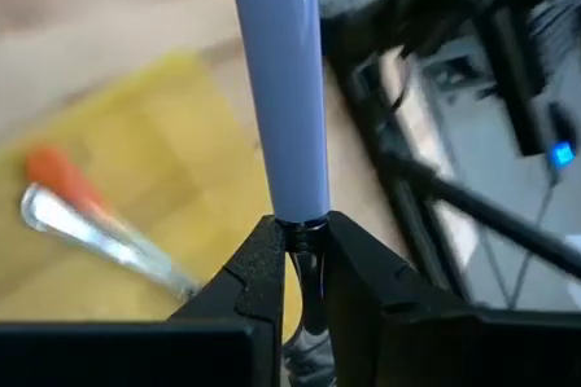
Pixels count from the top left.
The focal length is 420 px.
Of the two, the pale lavender handle at (278,58) and the orange handle at (53,172), the one nearest the camera is the pale lavender handle.
To fit around the orange handle at (53,172), the fingers should spread 1.9 cm.
The segment joining the orange handle at (53,172) and the pale lavender handle at (278,58) has a length of 21.0 cm.
The object referred to as the orange handle at (53,172) is roughly 5.0 cm long.
